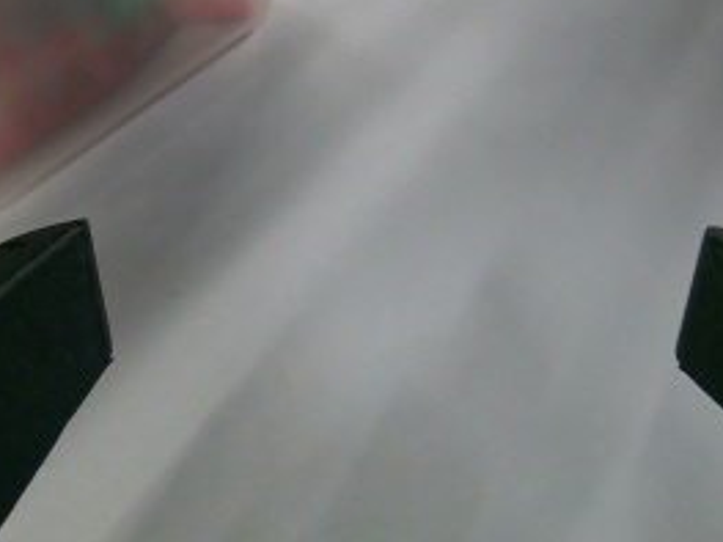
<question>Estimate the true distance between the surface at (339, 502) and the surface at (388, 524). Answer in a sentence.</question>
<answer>The surface at (388, 524) lies at a distance from the surface at (339, 502) of about 1.1 cm.</answer>
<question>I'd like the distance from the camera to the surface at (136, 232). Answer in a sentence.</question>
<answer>The camera is separated from the surface at (136, 232) by 15.3 cm.</answer>
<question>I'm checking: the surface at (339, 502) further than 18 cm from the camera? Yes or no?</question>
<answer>No.</answer>
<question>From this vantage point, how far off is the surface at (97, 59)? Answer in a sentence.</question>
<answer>The surface at (97, 59) sits 14.8 cm from the camera.</answer>
